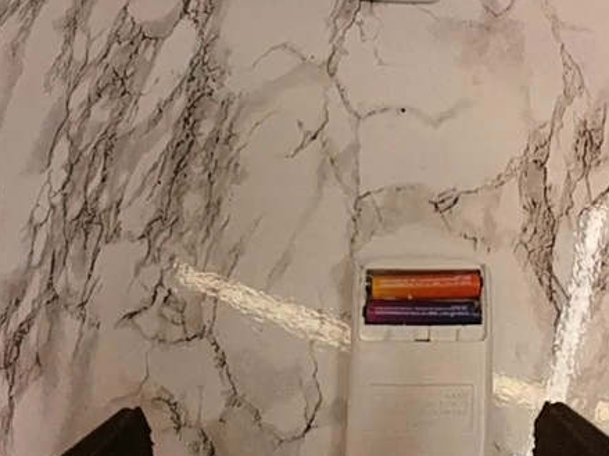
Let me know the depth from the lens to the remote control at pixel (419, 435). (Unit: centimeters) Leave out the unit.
15.9

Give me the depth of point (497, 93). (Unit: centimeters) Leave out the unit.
20.9

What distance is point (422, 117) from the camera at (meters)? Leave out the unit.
0.212

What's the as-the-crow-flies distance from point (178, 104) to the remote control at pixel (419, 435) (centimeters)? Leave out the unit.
19.9

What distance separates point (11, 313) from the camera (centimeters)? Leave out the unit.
22.5

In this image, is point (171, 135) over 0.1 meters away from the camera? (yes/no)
yes

